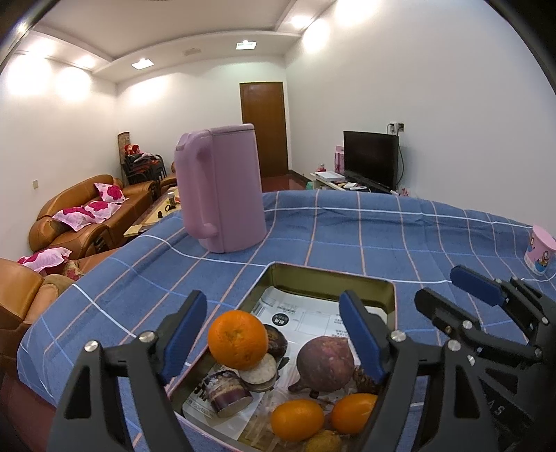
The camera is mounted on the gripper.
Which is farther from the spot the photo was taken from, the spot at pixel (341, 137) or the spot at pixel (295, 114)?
The spot at pixel (295, 114).
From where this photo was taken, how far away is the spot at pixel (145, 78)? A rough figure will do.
About 2.8 m.
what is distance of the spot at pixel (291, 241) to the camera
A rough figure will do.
About 0.4 m.
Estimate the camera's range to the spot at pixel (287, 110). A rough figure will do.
About 3.8 m.
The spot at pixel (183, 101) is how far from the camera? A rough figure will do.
About 3.2 m.
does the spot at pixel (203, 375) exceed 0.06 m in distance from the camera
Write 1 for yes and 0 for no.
1
